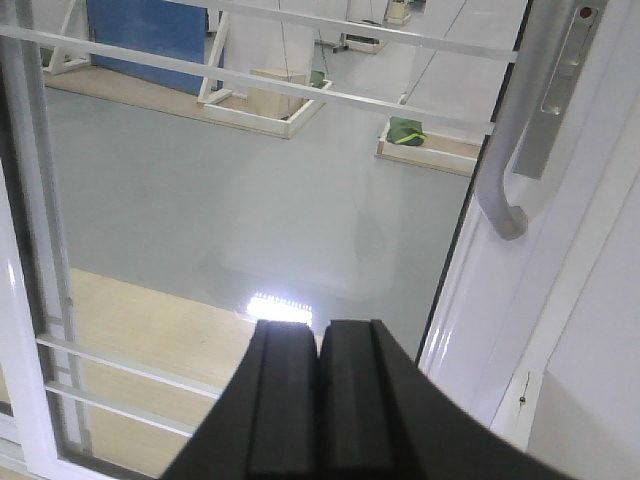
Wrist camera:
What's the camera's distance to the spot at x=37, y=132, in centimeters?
64.3cm.
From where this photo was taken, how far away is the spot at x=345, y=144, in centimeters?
51.6cm.
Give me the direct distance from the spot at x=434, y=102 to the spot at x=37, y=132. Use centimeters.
49.9cm.
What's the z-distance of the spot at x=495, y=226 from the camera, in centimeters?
46.0cm.
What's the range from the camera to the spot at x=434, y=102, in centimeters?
47.5cm.
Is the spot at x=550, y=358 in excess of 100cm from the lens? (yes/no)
No.
